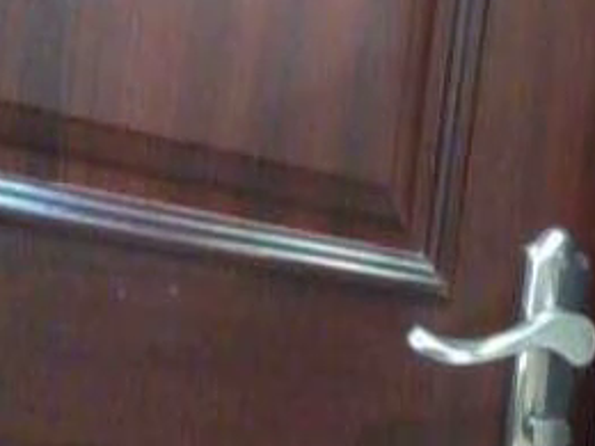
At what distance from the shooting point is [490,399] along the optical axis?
0.453 m

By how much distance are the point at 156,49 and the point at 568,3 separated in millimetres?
239

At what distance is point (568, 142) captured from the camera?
44.6 centimetres

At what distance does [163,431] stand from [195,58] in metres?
0.159

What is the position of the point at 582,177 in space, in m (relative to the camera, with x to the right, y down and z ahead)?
(0.178, -0.023, 0.447)

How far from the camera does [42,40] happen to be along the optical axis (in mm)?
434

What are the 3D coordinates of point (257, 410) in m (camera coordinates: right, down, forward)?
(-0.022, 0.084, 0.447)

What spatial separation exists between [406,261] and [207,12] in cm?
15.2

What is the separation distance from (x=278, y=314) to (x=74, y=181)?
12.1 centimetres

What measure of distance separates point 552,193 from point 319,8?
16.2 centimetres

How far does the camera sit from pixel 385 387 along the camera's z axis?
17.73 inches

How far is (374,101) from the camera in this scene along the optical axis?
443 mm

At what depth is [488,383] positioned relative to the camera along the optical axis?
0.453 meters

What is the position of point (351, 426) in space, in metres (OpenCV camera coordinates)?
(0.034, 0.093, 0.450)

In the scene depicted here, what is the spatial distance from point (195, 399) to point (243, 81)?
13.9cm

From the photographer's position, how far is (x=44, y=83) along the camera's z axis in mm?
435

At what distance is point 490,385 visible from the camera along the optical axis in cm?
45.3

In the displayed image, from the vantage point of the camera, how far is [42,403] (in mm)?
442
